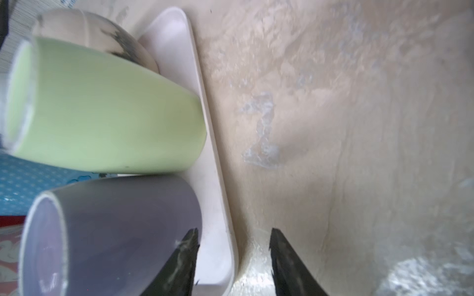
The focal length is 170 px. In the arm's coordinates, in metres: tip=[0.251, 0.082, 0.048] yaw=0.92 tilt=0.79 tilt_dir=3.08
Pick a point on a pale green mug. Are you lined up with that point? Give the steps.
Pale green mug: pixel (94, 114)
Going straight down, the gripper lands at: (260, 224)
Error right in the picture: about -0.054 m
Error up in the picture: about 0.063 m
Picture right, in the arm's axes = (cos(yaw), sin(yaw)) = (cos(0.92), sin(0.92)) = (0.606, 0.796)
Picture up, in the arm's axes = (-sin(yaw), cos(yaw)) = (-0.796, 0.606)
Move = error right * picture right + error up * picture up = -0.054 * (0.606, 0.796) + 0.063 * (-0.796, 0.606) = (-0.083, -0.005) m
Goal = tip + move = (0.251, 0.082) + (-0.083, -0.005) = (0.168, 0.077) m
Distance to move = sqrt((-0.083)^2 + (-0.005)^2) = 0.083 m
Lined up (within 0.02 m)? 0.083 >= 0.02, so no
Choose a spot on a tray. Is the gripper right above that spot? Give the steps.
Tray: pixel (167, 39)
Going straight down, the gripper lands at: (260, 224)
Error right in the picture: about -0.113 m
Error up in the picture: about 0.188 m
Picture right, in the arm's axes = (cos(yaw), sin(yaw)) = (cos(0.92), sin(0.92)) = (0.606, 0.796)
Picture up, in the arm's axes = (-sin(yaw), cos(yaw)) = (-0.796, 0.606)
Move = error right * picture right + error up * picture up = -0.113 * (0.606, 0.796) + 0.188 * (-0.796, 0.606) = (-0.218, 0.024) m
Goal = tip + move = (0.251, 0.082) + (-0.218, 0.024) = (0.033, 0.106) m
Distance to move = sqrt((-0.218)^2 + 0.024^2) = 0.219 m
Lined up (within 0.02 m)? 0.219 >= 0.02, so no
